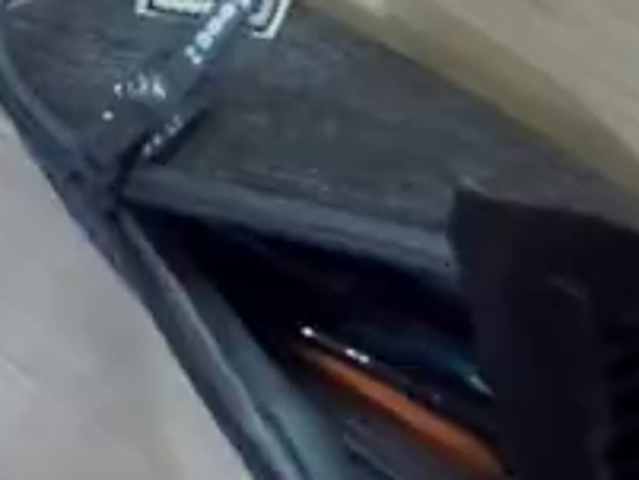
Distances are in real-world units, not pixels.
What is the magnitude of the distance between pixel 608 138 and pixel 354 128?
0.104m

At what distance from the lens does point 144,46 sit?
0.914ft

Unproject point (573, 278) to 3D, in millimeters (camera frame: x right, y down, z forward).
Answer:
(32, 5, 157)

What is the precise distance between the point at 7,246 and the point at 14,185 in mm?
21

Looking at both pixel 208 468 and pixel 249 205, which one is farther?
pixel 208 468

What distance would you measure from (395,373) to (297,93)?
0.350 ft

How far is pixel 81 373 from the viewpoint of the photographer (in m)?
0.378

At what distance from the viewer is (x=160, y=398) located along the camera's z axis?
1.243 feet

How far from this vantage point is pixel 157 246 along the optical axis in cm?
26.4

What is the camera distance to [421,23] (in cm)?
33.3

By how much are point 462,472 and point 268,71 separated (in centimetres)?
14.0

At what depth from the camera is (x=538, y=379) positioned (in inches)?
5.82

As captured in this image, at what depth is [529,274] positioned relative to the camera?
16.0 centimetres

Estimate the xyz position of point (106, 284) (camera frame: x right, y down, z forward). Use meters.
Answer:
(-0.068, 0.014, 0.367)

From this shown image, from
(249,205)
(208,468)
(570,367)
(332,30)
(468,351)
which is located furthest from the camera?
(208,468)

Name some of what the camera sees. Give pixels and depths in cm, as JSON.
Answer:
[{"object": "pens", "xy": [402, 395], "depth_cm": 34.5}]

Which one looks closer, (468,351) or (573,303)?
(573,303)

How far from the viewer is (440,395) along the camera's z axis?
1.132ft
